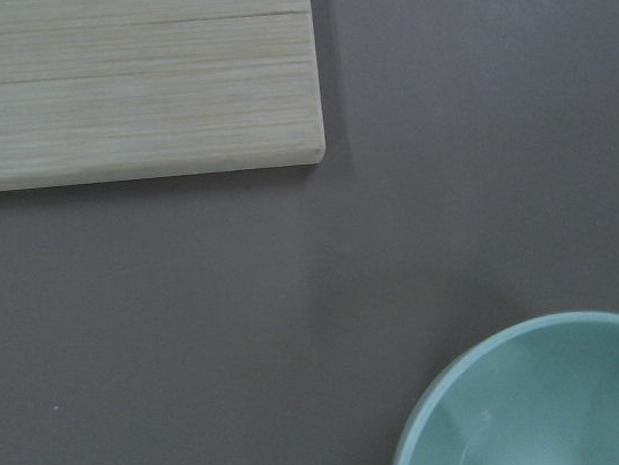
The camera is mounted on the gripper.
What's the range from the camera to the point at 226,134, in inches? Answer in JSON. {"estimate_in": 8.6}
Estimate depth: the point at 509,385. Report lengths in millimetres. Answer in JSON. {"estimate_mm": 219}
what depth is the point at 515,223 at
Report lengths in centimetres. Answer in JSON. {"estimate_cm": 23.8}
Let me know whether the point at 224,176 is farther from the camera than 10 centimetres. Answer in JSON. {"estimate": true}
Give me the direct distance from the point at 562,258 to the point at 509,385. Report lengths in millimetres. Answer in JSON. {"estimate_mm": 61}
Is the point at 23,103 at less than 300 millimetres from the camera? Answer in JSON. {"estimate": true}
